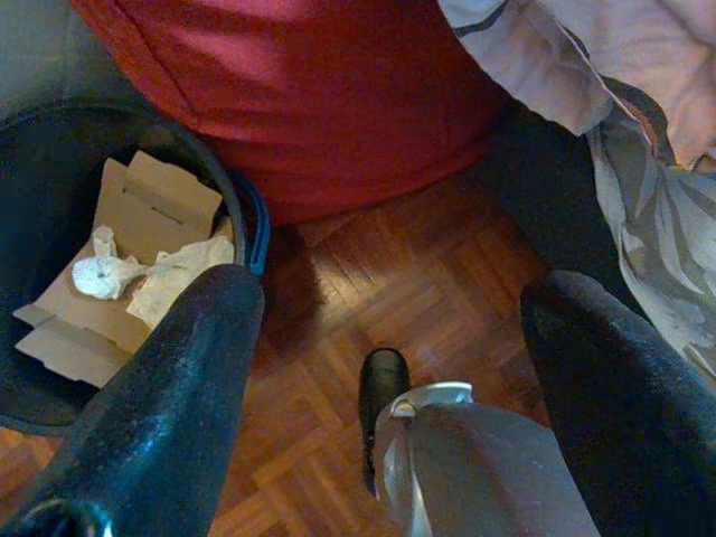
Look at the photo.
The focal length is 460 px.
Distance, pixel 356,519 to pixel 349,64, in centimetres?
55.2 cm
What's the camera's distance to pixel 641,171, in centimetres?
34.3 cm
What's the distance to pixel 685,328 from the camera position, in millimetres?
403 mm
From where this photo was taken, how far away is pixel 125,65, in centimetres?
31.6 cm
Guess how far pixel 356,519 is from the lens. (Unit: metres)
0.593 m
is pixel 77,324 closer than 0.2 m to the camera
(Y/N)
N
